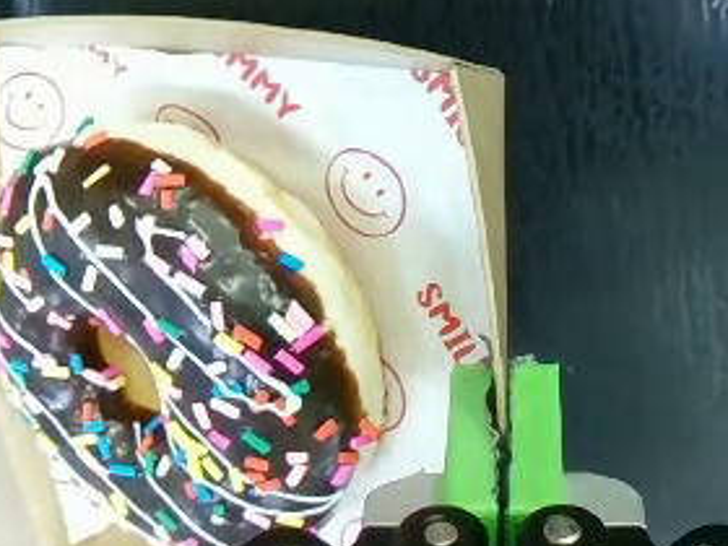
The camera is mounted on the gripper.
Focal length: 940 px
[request] How far into the scene is the surface at (456, 35), counting from the camera? [cm]
[reply] The camera is 19.4 cm from the surface at (456, 35).
[request] How far into the scene is the cardboard box located at (435, 115), counting from the camera? [cm]
[reply] The camera is 14.4 cm from the cardboard box located at (435, 115).
[request] How far into the scene is the dark sprinkled donut located at (175, 341), counting from the camera? [cm]
[reply] The camera is 15.9 cm from the dark sprinkled donut located at (175, 341).
[request] How far into the scene is the surface at (292, 399), counting from the camera? [cm]
[reply] The camera is 15.6 cm from the surface at (292, 399).
[request] How far into the scene is the surface at (300, 393), counting from the camera? [cm]
[reply] The camera is 15.5 cm from the surface at (300, 393).
[request] How far into the scene is the surface at (700, 81), counting from the camera? [cm]
[reply] The camera is 18.8 cm from the surface at (700, 81).
[request] I'm trying to figure out how much farther back the surface at (526, 331) is than the surface at (484, 378). Any idea? [cm]
[reply] It's 8.5 cm farther away.
[request] Based on this photo, what's the distance between the dark sprinkled donut located at (175, 341) and the cardboard box located at (435, 115)? [cm]
[reply] About 5.8 cm, straight-line.
